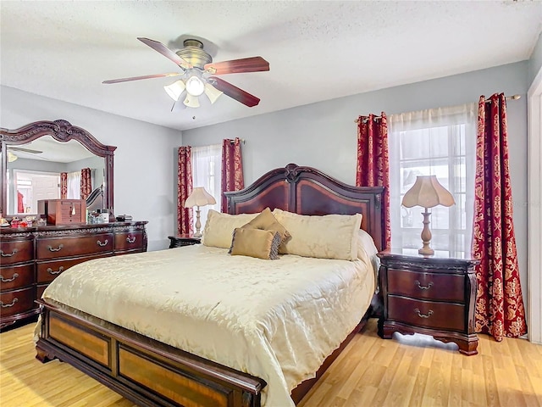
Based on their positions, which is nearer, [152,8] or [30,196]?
[152,8]

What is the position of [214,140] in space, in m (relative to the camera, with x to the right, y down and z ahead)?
(-0.91, -1.02, 5.03)

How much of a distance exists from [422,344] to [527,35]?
2.69 meters

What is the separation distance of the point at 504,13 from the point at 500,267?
2.07 meters

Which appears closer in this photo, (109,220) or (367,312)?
(367,312)

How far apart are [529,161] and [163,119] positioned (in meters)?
4.49

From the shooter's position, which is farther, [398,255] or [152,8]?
[398,255]

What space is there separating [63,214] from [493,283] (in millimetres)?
4684

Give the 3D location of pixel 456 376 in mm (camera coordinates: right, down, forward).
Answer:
(1349, 1251, 2252)

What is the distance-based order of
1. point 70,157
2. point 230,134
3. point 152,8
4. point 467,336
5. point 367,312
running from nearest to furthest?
point 152,8 < point 467,336 < point 367,312 < point 70,157 < point 230,134

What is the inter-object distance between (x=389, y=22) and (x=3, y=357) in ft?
13.3

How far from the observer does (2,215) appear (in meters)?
3.40

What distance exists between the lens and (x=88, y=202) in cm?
416

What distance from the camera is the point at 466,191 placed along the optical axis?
10.1 ft

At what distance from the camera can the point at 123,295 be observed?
1.94 metres

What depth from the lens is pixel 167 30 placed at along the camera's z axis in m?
2.29

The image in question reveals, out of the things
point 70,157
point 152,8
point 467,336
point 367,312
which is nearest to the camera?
point 152,8

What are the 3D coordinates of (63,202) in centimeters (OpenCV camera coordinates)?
(-250, -2, 374)

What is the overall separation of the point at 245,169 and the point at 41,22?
9.38 feet

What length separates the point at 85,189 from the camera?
13.6ft

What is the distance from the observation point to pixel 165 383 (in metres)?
1.70

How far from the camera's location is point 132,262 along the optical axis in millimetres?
2604

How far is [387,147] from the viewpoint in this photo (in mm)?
3406
